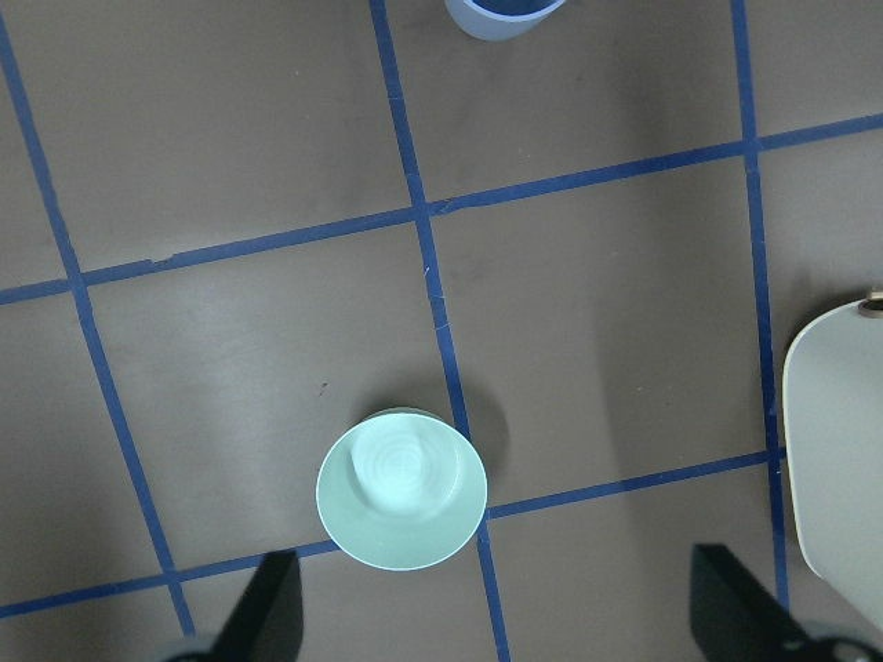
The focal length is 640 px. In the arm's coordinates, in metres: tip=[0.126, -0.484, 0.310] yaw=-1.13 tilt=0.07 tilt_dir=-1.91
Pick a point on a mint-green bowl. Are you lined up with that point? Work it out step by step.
Mint-green bowl: pixel (403, 482)
Going straight down, the gripper lands at: (440, 343)
Offset right in the image ≈ -0.031 m
Offset up in the image ≈ -0.107 m
Image right, in the arm's axes = (cos(yaw), sin(yaw)) = (cos(-1.13), sin(-1.13)) = (0.427, -0.904)
Image up, in the arm's axes = (-sin(yaw), cos(yaw)) = (0.904, 0.427)
Move = offset right × image right + offset up × image up = -0.031 × (0.427, -0.904) + (-0.107) × (0.904, 0.427) = (-0.110, -0.018) m
New position = tip + move = (0.126, -0.484) + (-0.110, -0.018) = (0.016, -0.502) m
Length of the move = √((-0.110)² + (-0.018)²) = 0.111 m
Lined up (within 0.02 m)? 0.111 ≥ 0.02, so no
